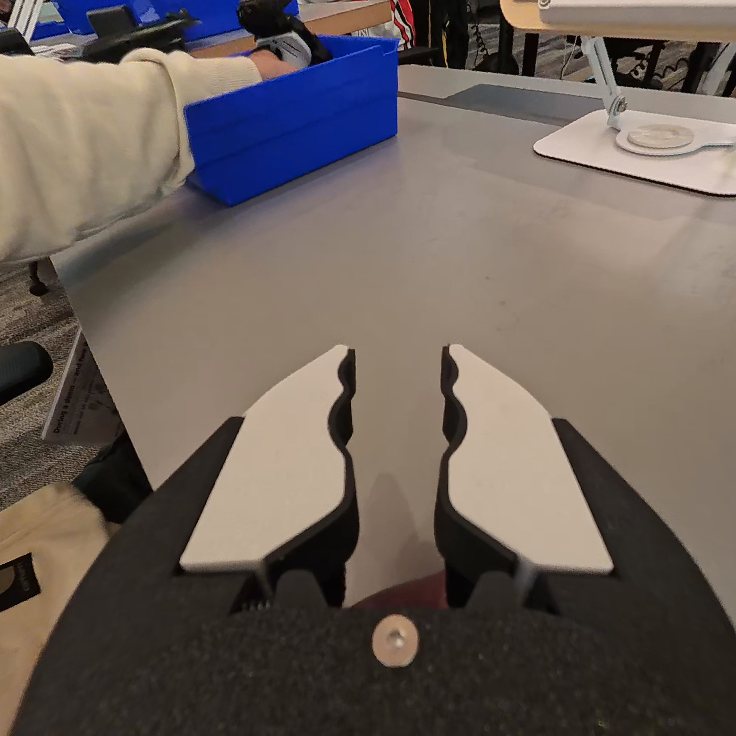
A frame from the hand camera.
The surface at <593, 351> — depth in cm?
~22.8 cm.

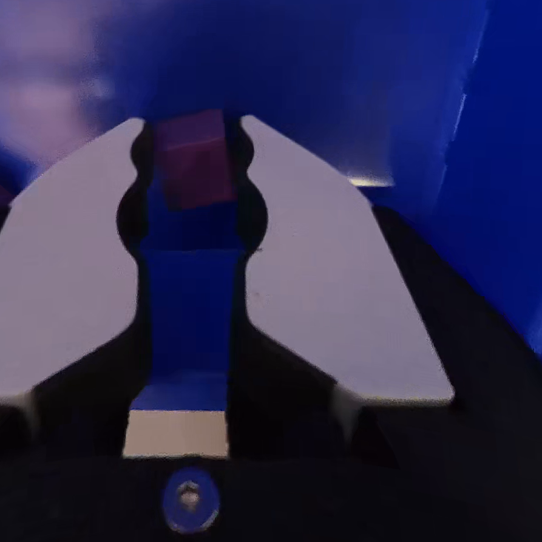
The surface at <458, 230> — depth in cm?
~15.6 cm.

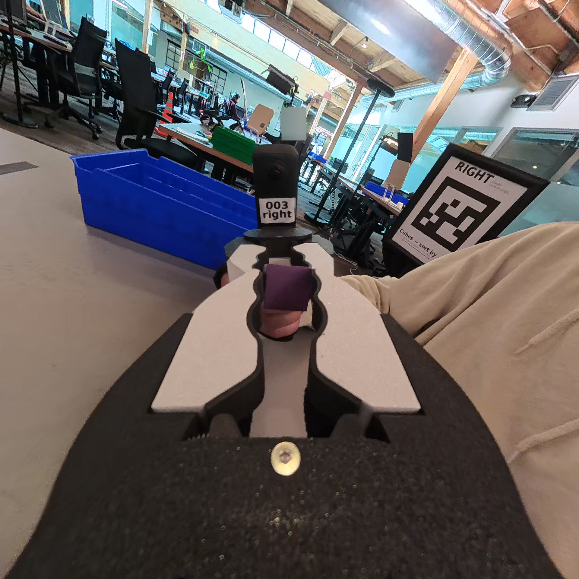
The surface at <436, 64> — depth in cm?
~339.1 cm.

